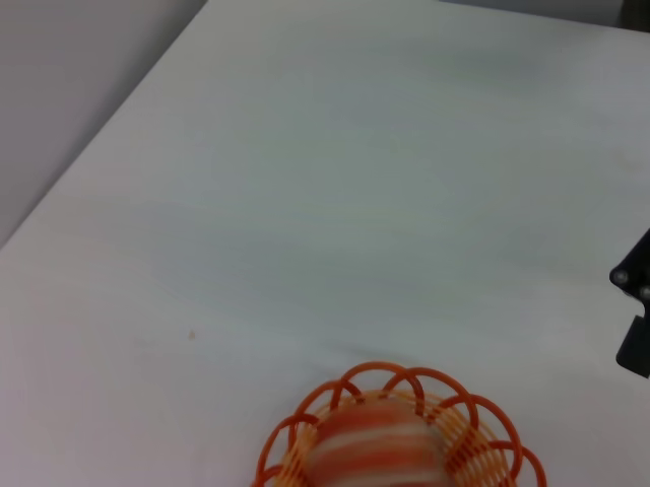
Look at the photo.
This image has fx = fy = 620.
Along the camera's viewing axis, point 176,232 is 43.1 cm out.
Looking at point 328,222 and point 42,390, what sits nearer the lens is point 42,390.
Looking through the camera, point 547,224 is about 42.9 cm away.
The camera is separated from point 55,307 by 39.3 cm.
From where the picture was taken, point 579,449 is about 33.0 cm away.
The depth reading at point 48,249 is 42.3 cm.
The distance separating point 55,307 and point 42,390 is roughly 5.7 cm.
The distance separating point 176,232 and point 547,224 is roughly 25.7 cm.
